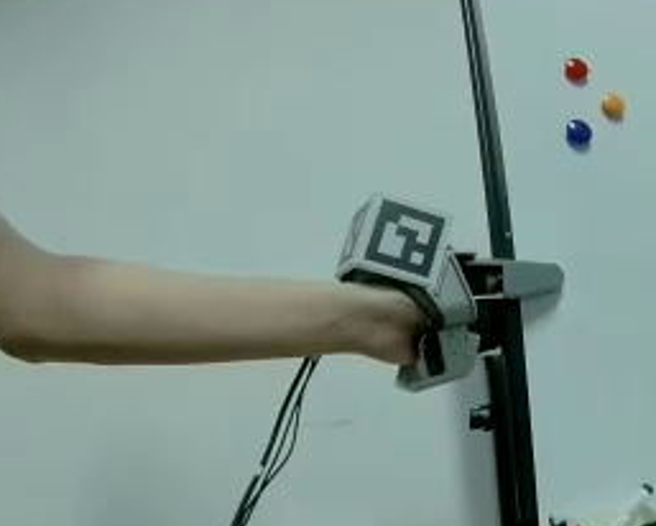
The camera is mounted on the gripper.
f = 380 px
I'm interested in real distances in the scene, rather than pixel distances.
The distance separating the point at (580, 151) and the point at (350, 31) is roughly 0.80 m.
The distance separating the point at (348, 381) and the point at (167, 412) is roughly 0.36 m.
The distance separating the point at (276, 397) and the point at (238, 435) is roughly 0.11 m.
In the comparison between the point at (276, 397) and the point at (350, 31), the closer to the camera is the point at (276, 397).
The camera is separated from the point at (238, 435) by 0.72 m.
